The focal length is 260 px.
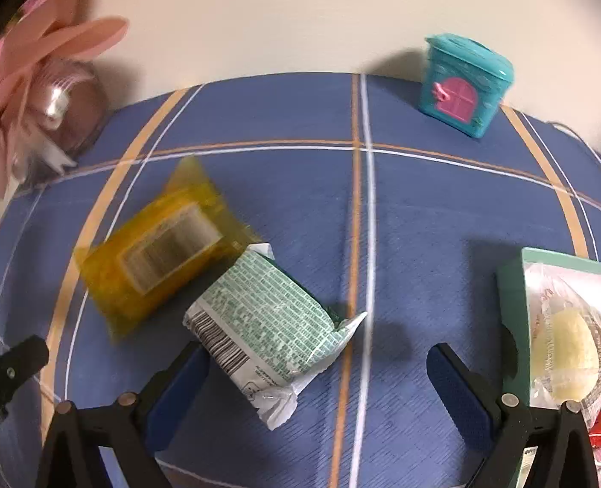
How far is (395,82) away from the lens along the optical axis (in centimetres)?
25.4

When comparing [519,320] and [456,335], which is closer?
[519,320]

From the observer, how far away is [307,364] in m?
0.097

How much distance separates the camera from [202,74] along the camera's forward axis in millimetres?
279

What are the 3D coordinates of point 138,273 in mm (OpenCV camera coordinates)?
(-81, 13, 113)

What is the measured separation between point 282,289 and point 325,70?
0.283 m

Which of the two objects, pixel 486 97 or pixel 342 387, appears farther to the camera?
pixel 486 97

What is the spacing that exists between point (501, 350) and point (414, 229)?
92mm

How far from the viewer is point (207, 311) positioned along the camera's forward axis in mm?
109

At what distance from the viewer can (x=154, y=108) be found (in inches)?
10.75

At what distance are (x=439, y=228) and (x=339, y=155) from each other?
0.289 feet

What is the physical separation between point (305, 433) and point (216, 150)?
20.8 cm

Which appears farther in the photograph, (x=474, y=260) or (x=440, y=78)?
(x=440, y=78)

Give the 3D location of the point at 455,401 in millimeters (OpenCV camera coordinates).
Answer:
(54, 55, 68)

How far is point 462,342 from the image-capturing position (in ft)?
0.374

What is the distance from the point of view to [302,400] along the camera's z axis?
0.110m

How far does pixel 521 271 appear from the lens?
0.330 ft

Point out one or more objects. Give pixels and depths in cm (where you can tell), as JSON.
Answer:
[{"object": "pale packet", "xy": [563, 346]}, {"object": "green-and-white snack packet", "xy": [268, 324], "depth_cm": 10.4}, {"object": "teal toy house", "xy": [465, 81], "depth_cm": 16.0}, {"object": "yellow snack packet", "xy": [161, 248]}, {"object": "mint-green box", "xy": [512, 303], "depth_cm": 10.6}]
